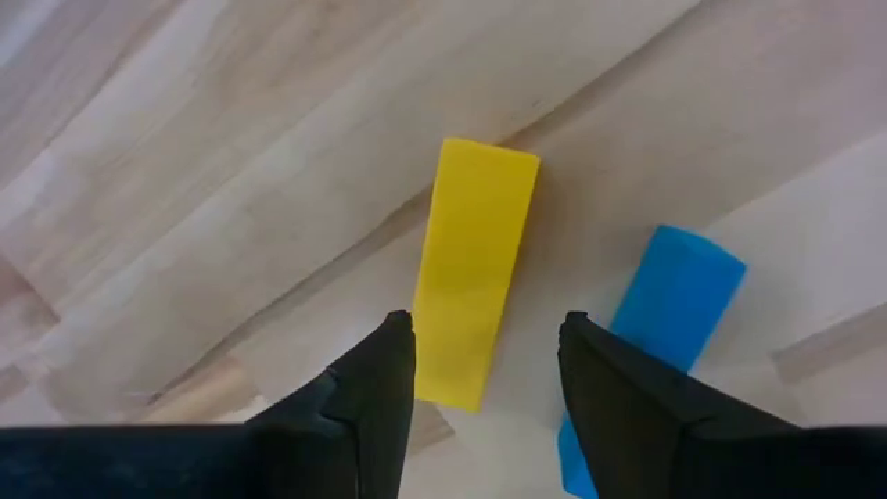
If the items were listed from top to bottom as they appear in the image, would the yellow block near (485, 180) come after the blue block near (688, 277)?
No

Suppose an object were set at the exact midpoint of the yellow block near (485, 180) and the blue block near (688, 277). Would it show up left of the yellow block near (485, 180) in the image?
No

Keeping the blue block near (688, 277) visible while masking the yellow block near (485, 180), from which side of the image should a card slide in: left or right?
Left

